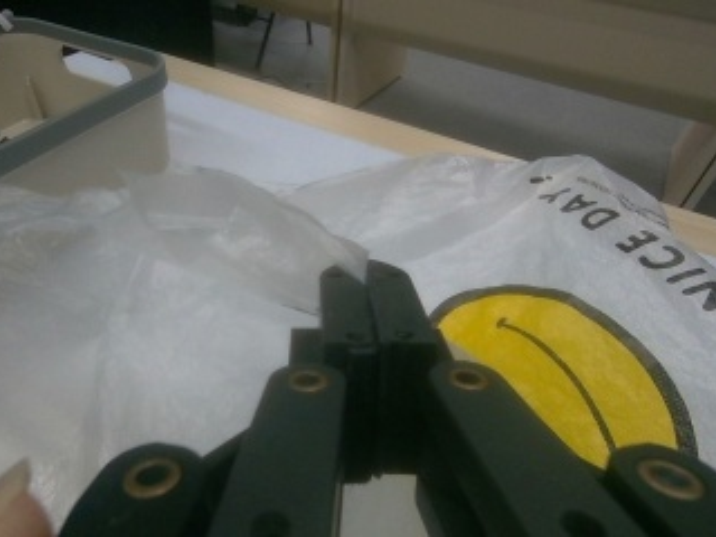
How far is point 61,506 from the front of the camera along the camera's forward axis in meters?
0.20

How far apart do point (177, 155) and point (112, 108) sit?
0.11 meters

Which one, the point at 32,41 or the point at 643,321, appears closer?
the point at 643,321

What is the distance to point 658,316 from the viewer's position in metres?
0.21

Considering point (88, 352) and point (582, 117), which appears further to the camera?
point (582, 117)

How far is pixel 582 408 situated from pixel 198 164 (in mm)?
343

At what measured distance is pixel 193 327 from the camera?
27.9cm

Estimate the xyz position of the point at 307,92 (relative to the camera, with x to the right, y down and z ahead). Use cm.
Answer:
(-21.6, -74.2, 204.3)

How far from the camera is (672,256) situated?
0.726 feet

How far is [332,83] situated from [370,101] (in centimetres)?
31.4

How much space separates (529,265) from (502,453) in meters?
0.20

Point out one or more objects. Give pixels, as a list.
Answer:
- clear plastic bag (177, 291)

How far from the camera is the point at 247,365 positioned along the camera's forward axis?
267 millimetres

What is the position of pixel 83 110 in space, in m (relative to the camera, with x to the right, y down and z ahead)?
(-0.170, -0.098, 0.287)

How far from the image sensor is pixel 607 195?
0.821 ft

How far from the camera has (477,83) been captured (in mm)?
2357

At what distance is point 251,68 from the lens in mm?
2173

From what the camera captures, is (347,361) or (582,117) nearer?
(347,361)
